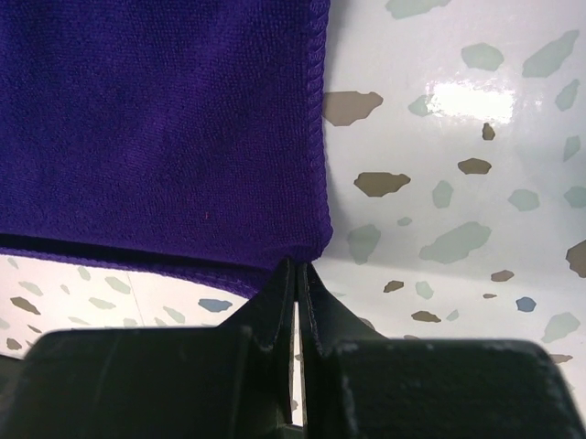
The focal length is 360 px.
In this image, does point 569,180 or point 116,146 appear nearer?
point 569,180

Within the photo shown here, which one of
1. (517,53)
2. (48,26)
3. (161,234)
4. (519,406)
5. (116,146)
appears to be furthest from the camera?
(161,234)

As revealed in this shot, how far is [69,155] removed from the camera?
0.493ft

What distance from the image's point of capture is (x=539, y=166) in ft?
0.38

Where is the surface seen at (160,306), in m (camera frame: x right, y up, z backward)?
(-0.080, -0.047, -0.206)

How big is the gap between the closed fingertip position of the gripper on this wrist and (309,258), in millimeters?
9

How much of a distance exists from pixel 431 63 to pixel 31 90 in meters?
0.14

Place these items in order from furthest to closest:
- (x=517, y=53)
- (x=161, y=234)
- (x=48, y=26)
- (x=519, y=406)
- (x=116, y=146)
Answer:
(x=161, y=234) > (x=116, y=146) > (x=48, y=26) > (x=517, y=53) > (x=519, y=406)

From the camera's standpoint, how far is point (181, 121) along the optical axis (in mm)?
131

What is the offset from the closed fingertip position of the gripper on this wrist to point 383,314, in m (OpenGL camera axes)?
(0.042, -0.025, -0.025)

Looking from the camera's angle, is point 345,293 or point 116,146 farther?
point 345,293

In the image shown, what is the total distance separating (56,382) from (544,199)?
0.466ft

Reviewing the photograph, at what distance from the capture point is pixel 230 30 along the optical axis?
10.9 centimetres

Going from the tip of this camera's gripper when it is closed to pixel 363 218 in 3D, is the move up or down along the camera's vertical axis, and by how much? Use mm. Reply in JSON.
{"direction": "up", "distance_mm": 21}

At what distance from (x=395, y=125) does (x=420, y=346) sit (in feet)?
0.32

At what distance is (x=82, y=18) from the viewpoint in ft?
0.38

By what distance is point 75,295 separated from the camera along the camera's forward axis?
0.22 m

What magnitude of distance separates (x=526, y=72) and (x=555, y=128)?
2.1 centimetres

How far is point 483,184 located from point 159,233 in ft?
0.44

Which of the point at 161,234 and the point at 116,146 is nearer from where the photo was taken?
the point at 116,146

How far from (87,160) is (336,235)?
0.358ft

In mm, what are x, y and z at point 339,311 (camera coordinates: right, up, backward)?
(10, -22, -92)

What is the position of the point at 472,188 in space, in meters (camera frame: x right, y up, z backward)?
(0.061, 0.013, -0.126)

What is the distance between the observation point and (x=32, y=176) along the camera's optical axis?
6.28 inches

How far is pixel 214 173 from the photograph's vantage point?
14.2 centimetres

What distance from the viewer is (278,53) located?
109 millimetres

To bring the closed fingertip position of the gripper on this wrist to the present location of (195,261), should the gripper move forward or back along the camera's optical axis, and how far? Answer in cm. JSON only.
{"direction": "forward", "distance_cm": 2.1}
